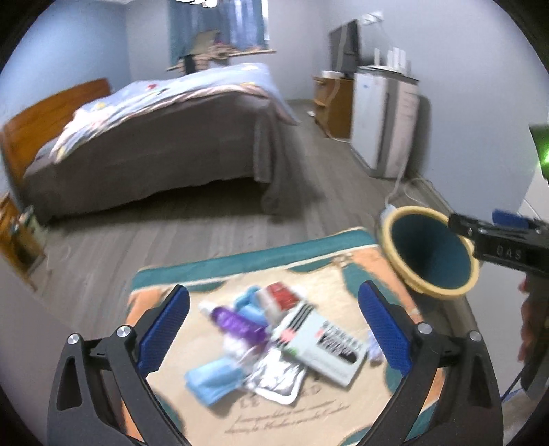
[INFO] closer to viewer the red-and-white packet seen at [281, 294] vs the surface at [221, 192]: the red-and-white packet seen at [281, 294]
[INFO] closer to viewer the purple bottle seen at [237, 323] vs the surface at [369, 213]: the purple bottle seen at [237, 323]
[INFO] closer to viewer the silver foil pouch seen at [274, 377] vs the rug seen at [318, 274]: the silver foil pouch
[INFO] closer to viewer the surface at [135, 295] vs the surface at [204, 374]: the surface at [204, 374]
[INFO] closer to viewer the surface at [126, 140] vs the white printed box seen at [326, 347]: the white printed box seen at [326, 347]
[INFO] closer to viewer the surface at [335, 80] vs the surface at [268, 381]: the surface at [268, 381]
